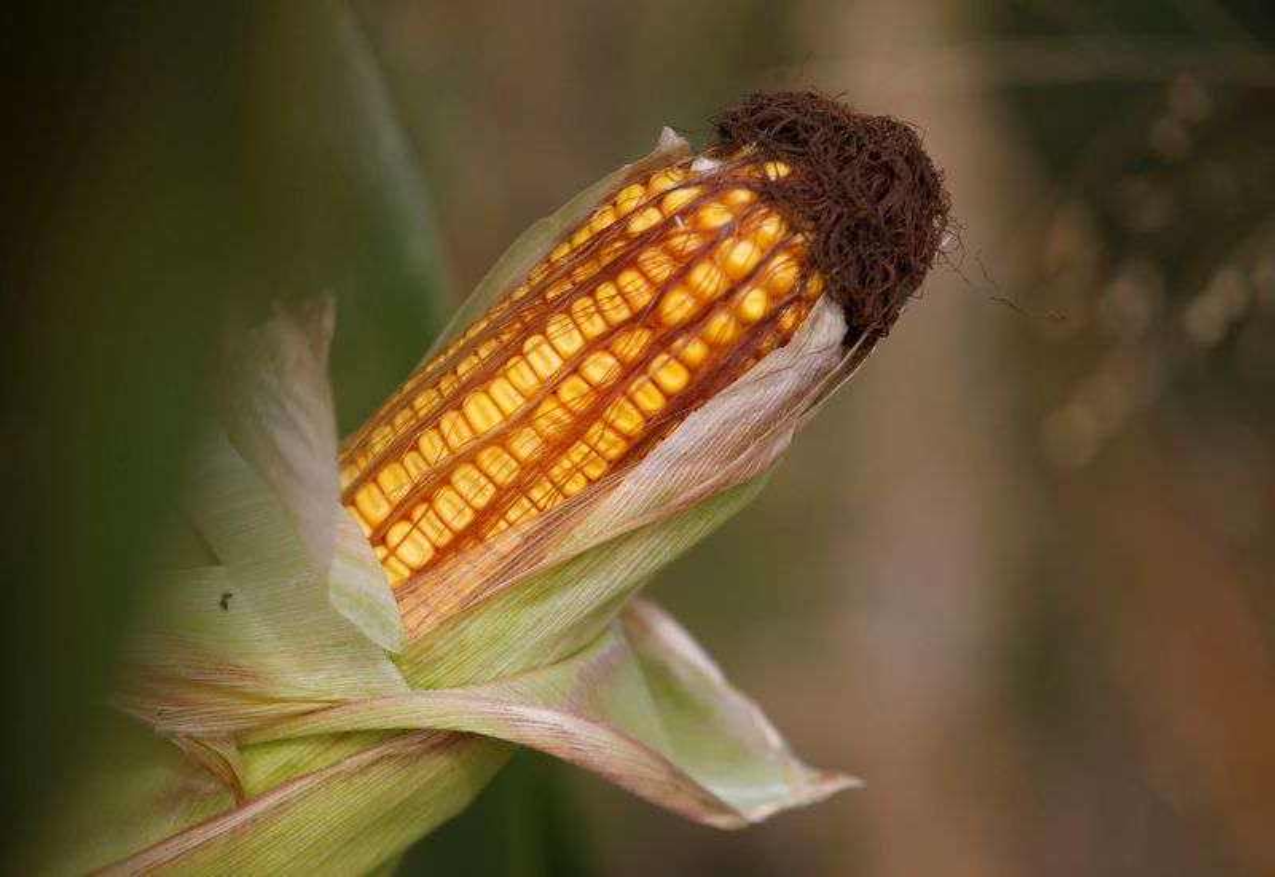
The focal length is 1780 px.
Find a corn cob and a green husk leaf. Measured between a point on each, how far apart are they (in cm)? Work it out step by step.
Corn cob: at (595, 354), depth ≈ 29.4 cm
Green husk leaf: at (617, 723), depth ≈ 31.8 cm
Gap across the image ≈ 6.5 cm
Depth gap = 31.8 − 29.4 = 2.4 cm
Straight-line distance = √(gap across the image² + depth gap²) = √(6.5² + 2.4²) = 6.9 cm
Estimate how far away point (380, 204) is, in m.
0.367
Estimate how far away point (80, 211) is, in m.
0.154
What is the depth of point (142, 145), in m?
0.155
